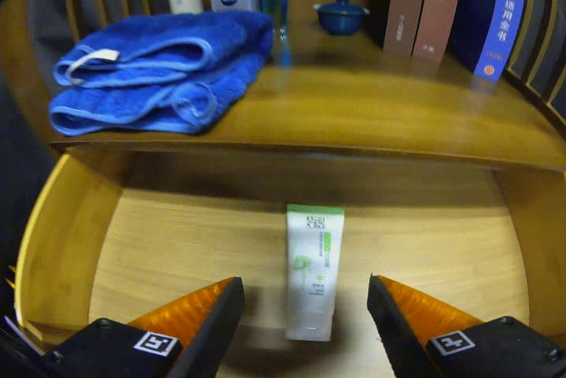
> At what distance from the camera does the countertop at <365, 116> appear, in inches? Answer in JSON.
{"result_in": 6.6}
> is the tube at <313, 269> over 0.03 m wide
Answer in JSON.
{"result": true}
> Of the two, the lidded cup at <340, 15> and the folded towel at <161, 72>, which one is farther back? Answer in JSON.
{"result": "lidded cup"}
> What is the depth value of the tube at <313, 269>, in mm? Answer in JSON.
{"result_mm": 209}
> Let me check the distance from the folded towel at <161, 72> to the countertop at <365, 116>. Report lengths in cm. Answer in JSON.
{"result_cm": 14.3}
